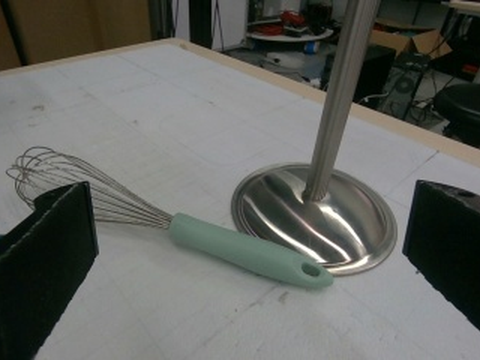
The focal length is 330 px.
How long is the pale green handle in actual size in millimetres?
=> Approx. 125 mm.
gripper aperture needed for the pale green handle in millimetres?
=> Approx. 24 mm.
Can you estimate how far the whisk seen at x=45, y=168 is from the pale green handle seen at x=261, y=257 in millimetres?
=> Approx. 257 mm.
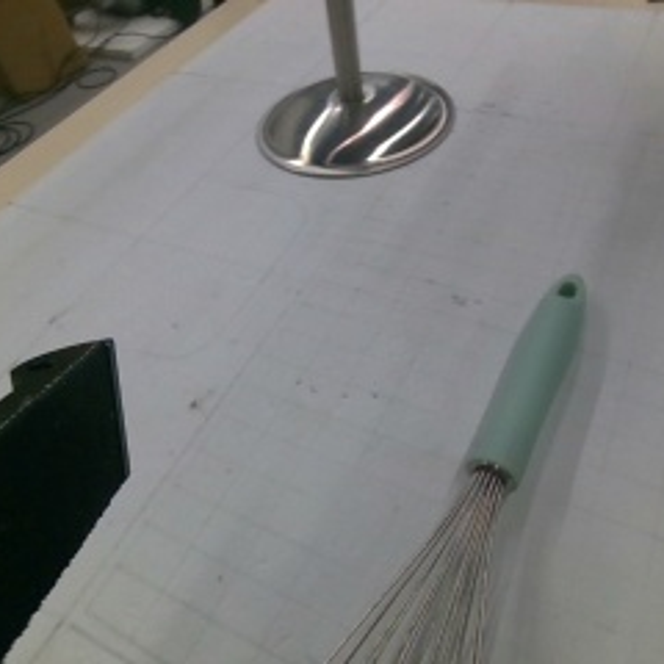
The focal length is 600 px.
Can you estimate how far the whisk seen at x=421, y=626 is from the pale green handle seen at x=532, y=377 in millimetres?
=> Approx. 110 mm.
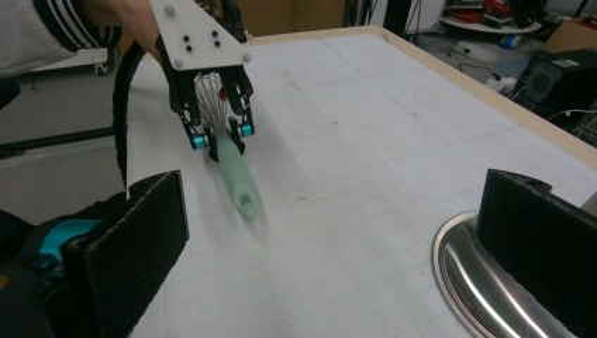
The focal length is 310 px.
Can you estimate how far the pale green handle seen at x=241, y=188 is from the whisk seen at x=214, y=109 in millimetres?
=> Approx. 186 mm.
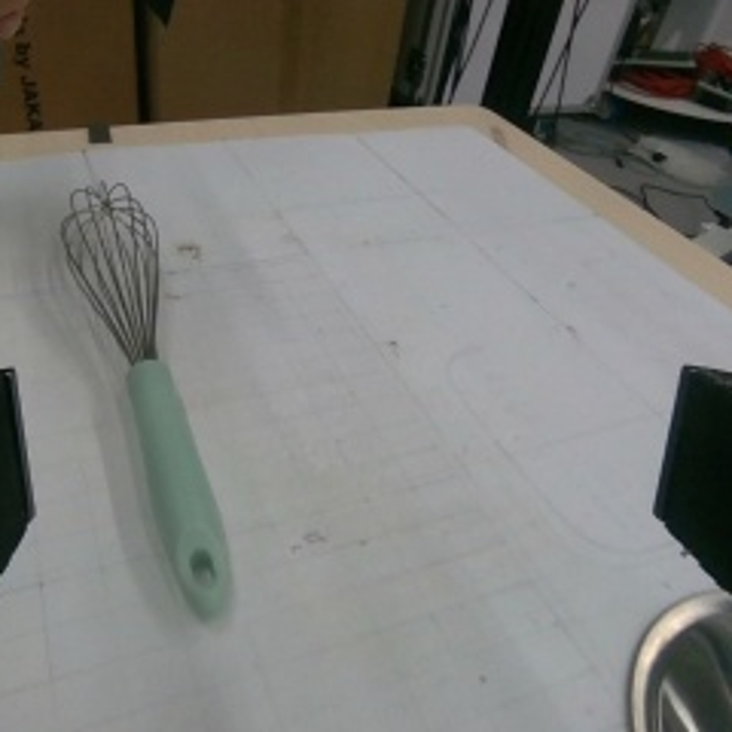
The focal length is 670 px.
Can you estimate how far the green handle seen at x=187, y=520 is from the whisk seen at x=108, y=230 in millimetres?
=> Approx. 270 mm.
